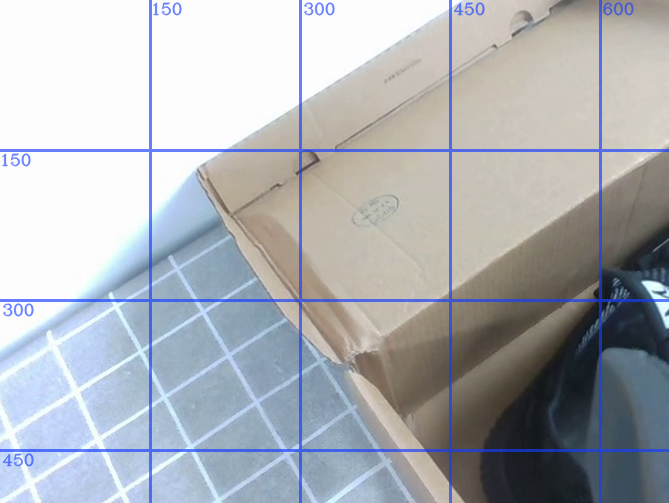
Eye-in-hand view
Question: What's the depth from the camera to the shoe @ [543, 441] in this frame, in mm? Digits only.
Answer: 378

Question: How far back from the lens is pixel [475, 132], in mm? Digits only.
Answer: 493

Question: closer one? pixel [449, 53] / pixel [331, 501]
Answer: pixel [331, 501]

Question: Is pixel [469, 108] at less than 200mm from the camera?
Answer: No

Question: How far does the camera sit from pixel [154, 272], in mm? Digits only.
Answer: 575

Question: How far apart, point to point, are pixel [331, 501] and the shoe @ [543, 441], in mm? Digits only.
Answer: 150

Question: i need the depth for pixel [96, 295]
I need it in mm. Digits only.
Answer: 579

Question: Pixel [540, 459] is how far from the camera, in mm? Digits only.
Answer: 380

